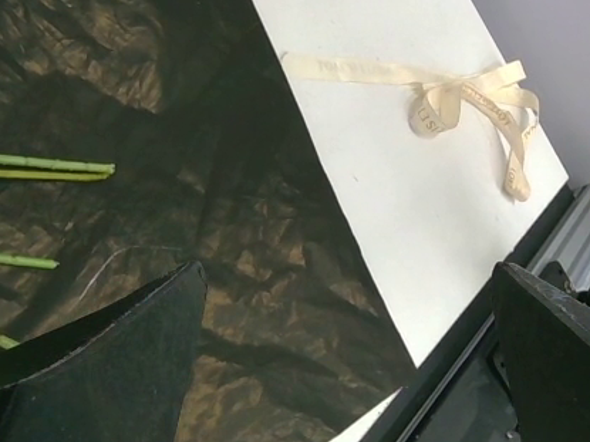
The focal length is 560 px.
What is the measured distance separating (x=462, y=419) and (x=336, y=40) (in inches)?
14.81

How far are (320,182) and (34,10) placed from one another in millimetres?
237

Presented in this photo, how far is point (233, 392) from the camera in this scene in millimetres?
376

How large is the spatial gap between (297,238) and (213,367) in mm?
121

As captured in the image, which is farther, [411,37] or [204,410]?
[411,37]

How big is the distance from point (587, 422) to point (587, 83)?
76.8 centimetres

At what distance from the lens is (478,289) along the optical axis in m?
0.560

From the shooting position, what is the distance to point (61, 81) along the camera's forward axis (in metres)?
0.369

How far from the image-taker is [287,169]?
0.457 meters

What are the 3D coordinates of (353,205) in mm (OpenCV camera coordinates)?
(52, -14, 491)

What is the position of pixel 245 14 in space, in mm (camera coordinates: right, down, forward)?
(-41, -174, 472)

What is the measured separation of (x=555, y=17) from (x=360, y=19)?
1.064 feet

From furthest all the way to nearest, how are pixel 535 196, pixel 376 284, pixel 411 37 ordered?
pixel 535 196 → pixel 411 37 → pixel 376 284

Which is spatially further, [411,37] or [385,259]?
[411,37]

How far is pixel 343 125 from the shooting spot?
1.682ft

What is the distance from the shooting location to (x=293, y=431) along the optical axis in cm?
39.3

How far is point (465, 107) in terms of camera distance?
0.643 meters

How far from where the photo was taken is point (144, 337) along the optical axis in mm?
111

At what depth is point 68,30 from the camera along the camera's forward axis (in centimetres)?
38.0

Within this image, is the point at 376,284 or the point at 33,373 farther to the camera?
the point at 376,284

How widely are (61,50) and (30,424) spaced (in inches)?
13.73

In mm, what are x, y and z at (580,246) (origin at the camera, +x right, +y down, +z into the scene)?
(384, 35, 714)

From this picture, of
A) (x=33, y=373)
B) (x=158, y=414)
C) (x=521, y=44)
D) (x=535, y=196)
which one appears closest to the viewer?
(x=33, y=373)
